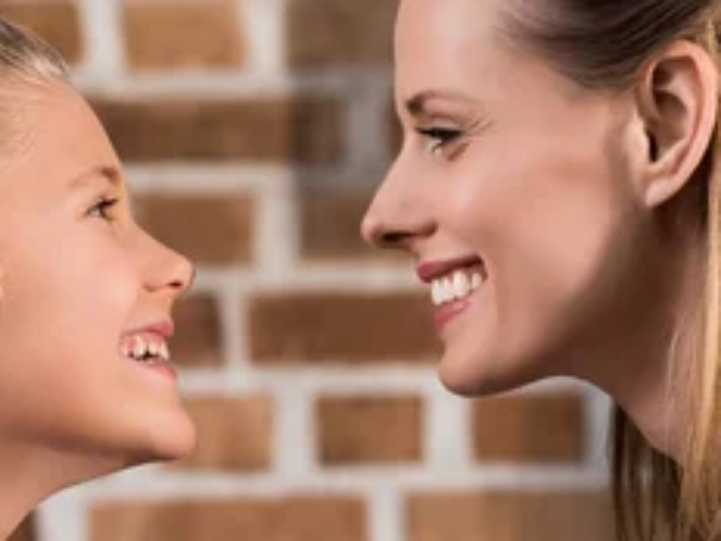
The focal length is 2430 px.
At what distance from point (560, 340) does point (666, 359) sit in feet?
0.22

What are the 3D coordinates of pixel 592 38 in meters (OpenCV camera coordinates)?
(0.13, -0.13, 1.40)

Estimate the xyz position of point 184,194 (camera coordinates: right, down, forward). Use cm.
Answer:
(-17, -7, 230)

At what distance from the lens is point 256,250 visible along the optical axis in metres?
2.30

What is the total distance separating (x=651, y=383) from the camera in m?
1.45

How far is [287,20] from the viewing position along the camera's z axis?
2.32 m

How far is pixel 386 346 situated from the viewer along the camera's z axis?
7.55 feet

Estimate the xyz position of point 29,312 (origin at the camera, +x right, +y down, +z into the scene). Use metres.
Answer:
(-0.20, 0.02, 1.43)

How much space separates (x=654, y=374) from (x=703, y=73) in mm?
191

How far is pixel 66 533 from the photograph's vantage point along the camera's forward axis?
7.49 feet

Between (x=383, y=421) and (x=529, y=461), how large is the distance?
0.48 feet

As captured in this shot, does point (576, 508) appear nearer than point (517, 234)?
No

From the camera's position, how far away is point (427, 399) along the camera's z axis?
2.30m

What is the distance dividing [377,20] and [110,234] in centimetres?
90

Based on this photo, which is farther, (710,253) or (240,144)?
(240,144)

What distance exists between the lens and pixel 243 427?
2.29 meters

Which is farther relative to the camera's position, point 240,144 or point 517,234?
point 240,144

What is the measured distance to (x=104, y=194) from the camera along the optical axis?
1.49m

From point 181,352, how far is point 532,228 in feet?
3.04

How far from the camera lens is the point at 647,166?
1.39m

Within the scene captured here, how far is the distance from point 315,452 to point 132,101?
1.23ft
